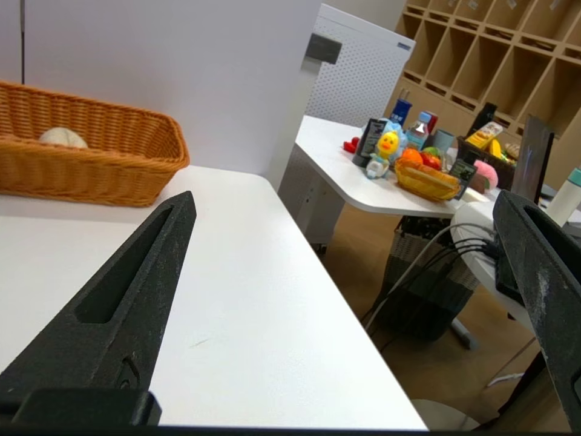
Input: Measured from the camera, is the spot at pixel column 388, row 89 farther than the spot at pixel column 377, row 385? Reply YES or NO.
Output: YES
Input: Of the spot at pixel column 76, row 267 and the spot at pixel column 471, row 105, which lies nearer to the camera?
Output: The spot at pixel column 76, row 267
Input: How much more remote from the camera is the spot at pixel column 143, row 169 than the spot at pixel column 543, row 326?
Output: 41.2 centimetres
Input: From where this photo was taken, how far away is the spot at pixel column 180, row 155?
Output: 53.8 centimetres
